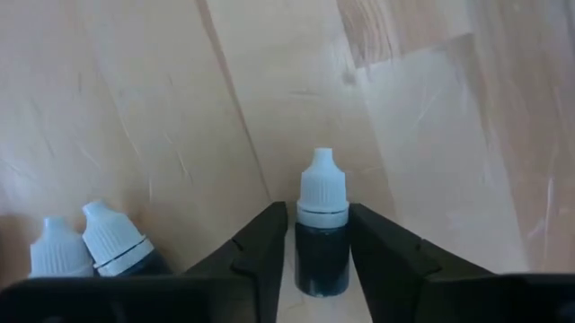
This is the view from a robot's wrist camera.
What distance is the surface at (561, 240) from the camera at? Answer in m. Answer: Around 0.112 meters.
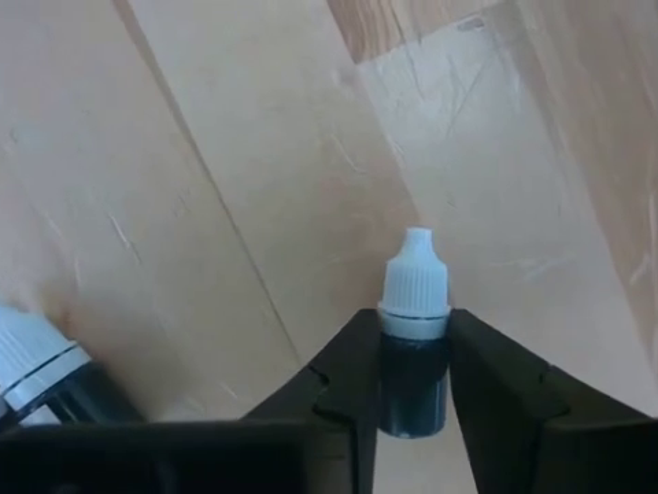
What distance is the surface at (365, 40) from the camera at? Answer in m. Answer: Around 0.109 meters.
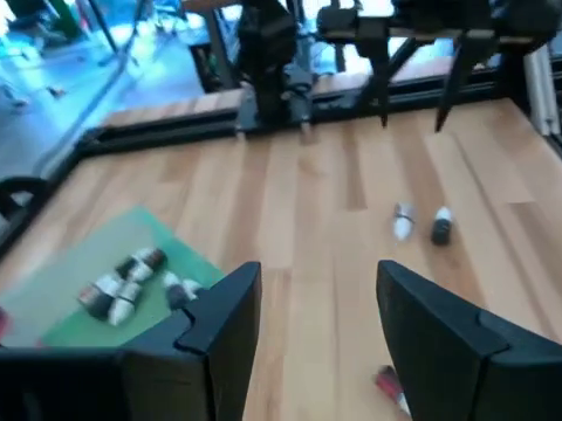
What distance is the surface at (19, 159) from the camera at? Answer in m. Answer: Around 2.872 meters.
